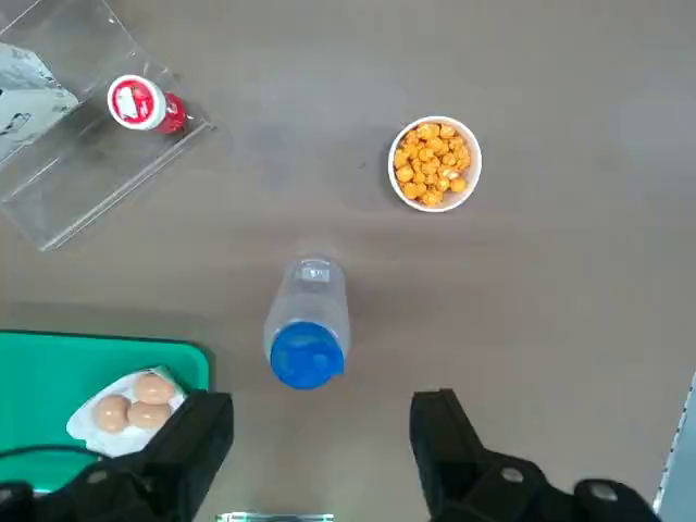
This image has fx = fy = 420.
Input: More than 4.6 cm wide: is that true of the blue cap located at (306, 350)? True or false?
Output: True.
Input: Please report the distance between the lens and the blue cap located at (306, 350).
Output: About 369 mm.
